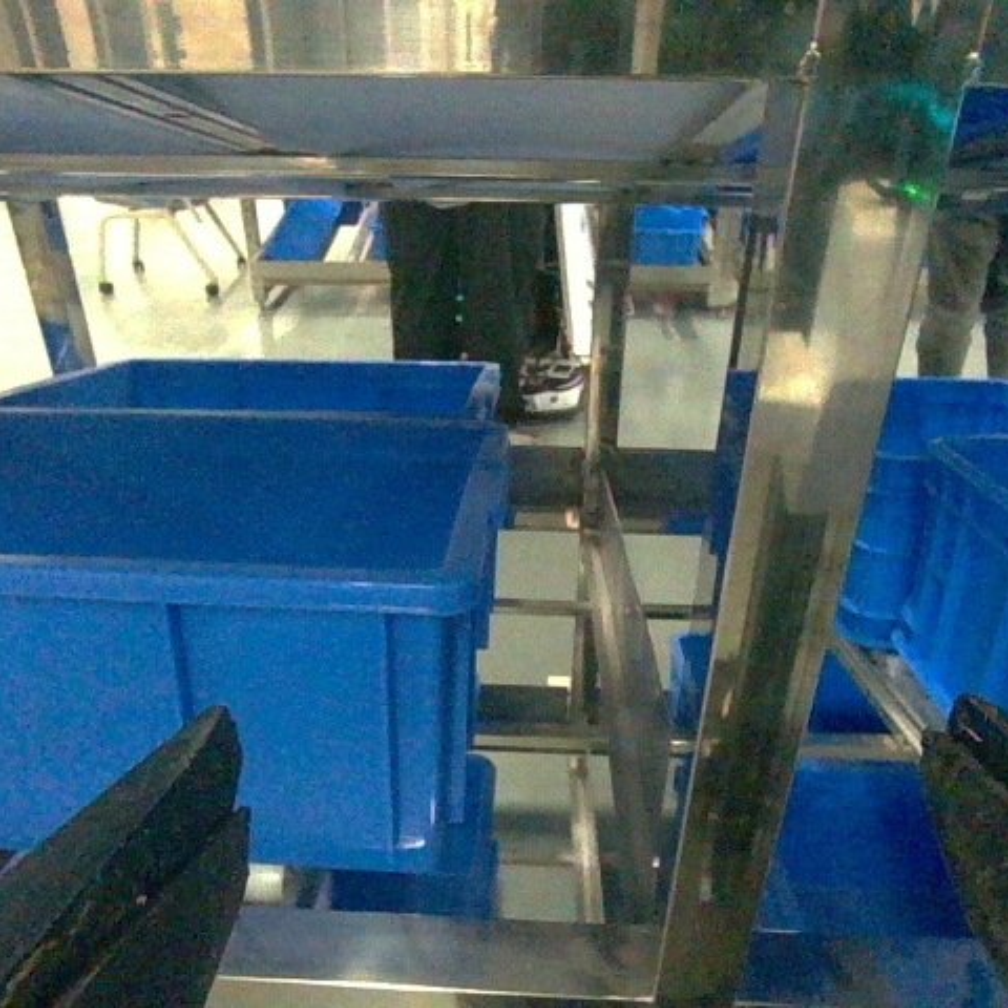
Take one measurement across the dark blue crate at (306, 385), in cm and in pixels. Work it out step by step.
True span ≈ 49.0 cm
Edge pixels: (54, 379), (499, 391)
Span in pixels = √((499 − 54)² + (391 − 379)²) = 445 px
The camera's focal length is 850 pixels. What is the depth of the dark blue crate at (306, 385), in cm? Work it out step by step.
Depth = focal length × true span / span in pixels = 850 × 49.0 / 445 = 93.6 cm
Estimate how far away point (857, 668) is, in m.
0.71
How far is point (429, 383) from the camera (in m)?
1.00
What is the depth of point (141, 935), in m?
0.08
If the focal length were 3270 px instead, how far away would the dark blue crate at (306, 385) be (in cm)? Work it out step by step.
Depth = focal length × true span / span in pixels = 3270 × 49.0 / 445 = 360.1 cm
